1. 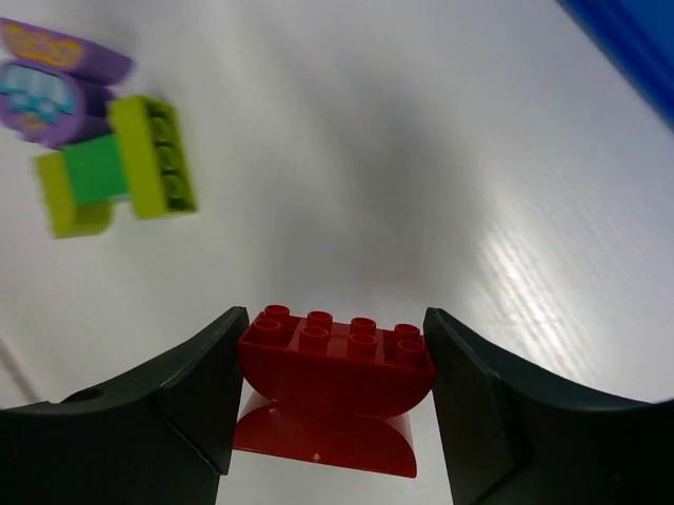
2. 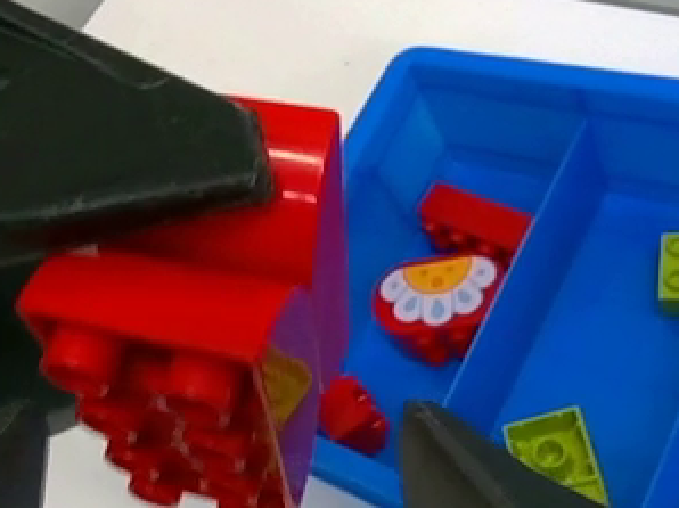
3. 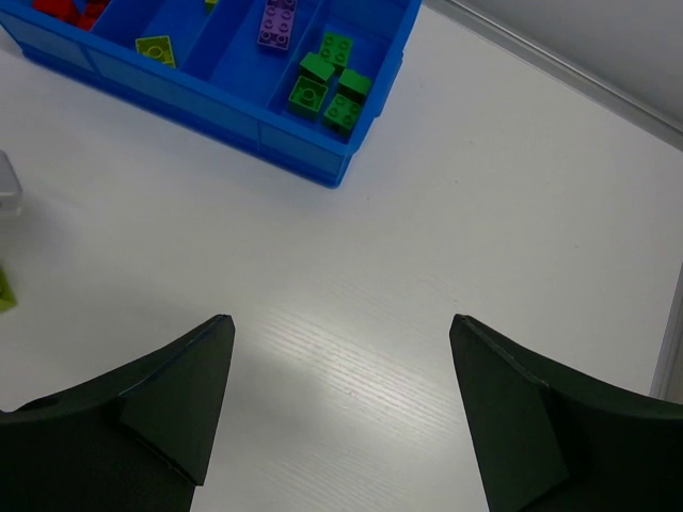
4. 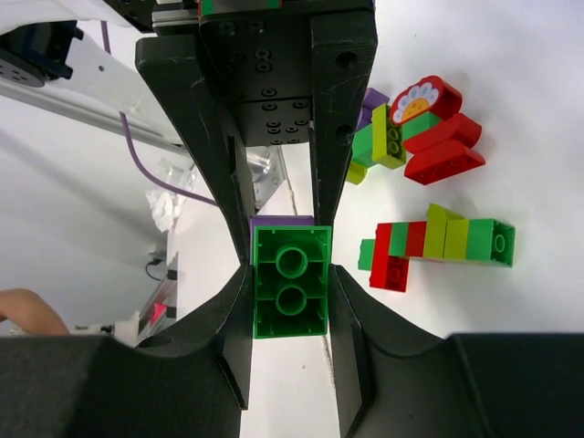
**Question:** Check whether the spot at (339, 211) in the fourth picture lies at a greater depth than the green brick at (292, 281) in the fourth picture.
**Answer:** Yep

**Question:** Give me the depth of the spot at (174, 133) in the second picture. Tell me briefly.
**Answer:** It's 4.4 in away.

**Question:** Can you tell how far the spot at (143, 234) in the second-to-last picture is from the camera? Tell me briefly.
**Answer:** The spot at (143, 234) in the second-to-last picture sits about 15.3 in away.

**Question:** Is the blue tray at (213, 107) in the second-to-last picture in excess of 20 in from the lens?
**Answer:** Nope

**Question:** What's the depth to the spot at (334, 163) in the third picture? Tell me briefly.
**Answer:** Estimated at 15.1 in.

